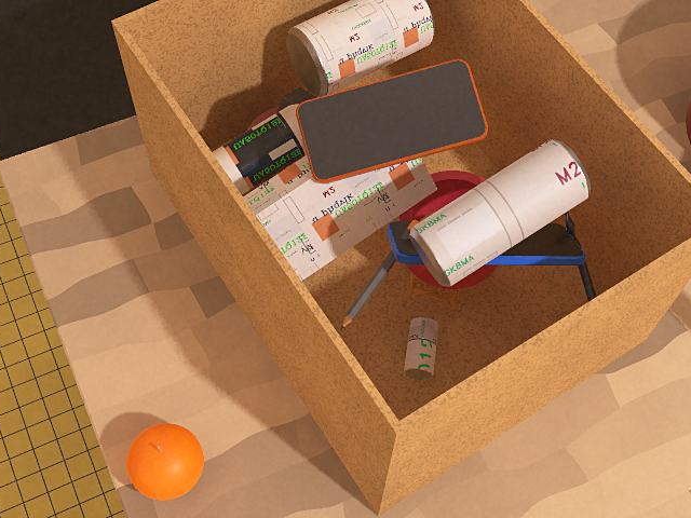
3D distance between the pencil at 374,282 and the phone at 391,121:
130 mm
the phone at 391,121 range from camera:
793 mm
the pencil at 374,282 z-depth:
785 mm
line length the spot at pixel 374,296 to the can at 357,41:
233 mm
